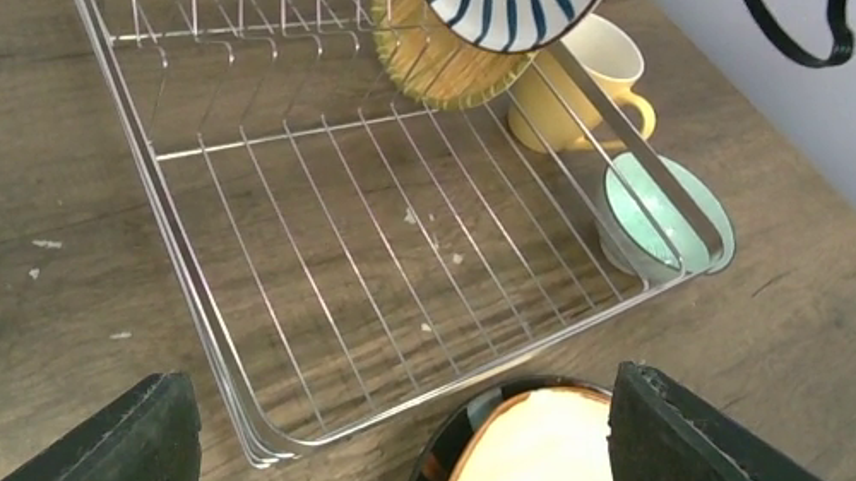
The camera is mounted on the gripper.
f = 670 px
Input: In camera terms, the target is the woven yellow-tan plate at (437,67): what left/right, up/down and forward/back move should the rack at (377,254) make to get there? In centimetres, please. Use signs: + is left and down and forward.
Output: (-4.4, -13.5, +5.9)
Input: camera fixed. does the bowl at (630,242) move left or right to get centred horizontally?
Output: left
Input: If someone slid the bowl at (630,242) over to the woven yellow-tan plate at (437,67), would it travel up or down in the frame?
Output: up
